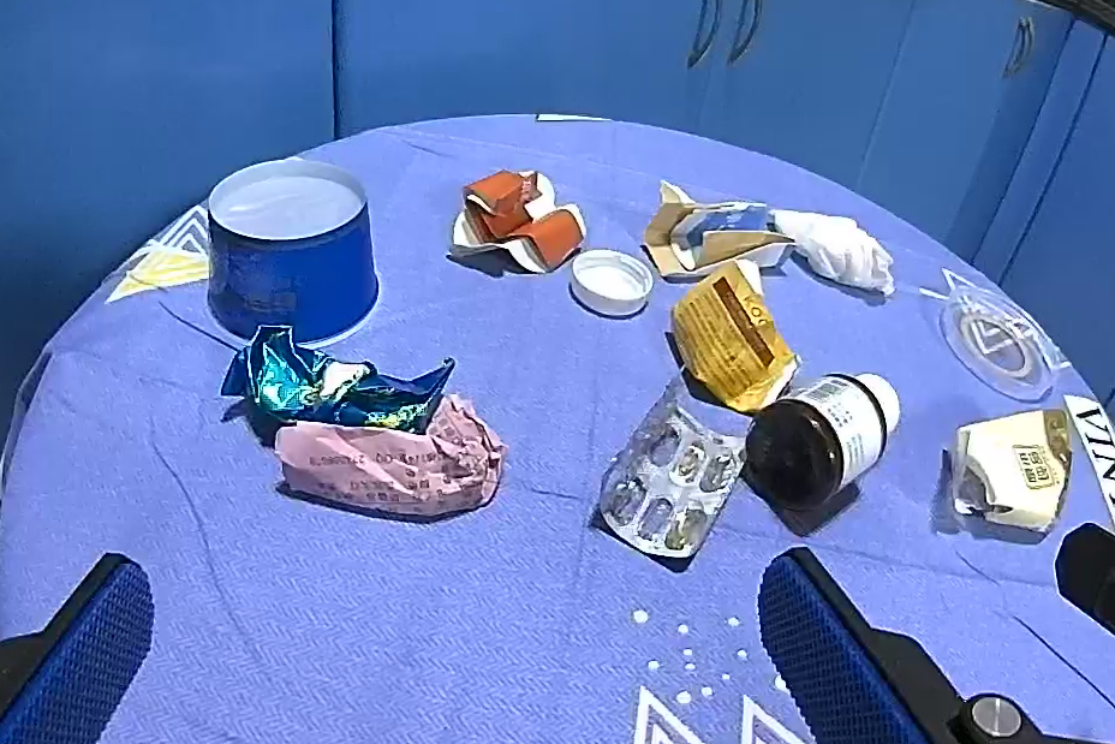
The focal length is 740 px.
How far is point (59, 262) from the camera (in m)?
0.489
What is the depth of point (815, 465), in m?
0.248
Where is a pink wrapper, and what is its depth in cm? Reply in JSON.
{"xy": [392, 474], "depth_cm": 25.0}
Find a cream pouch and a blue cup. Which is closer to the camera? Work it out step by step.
Cream pouch: pixel (1013, 474), depth ≈ 25.8 cm
Blue cup: pixel (292, 263), depth ≈ 29.4 cm
Depths: 25.8 < 29.4
Closer: cream pouch
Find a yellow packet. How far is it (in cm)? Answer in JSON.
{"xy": [734, 335], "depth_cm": 30.0}
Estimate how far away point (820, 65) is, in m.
0.717
